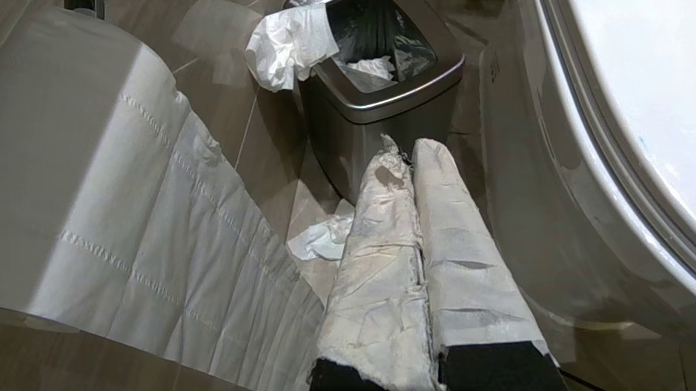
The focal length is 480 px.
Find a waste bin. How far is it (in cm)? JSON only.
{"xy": [360, 107], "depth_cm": 56.8}
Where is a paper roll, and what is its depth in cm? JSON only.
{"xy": [77, 219], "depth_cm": 14.8}
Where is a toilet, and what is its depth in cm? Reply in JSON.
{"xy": [660, 60], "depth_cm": 37.1}
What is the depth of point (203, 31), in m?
0.438
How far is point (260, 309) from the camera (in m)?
0.333
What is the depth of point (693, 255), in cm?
31.5
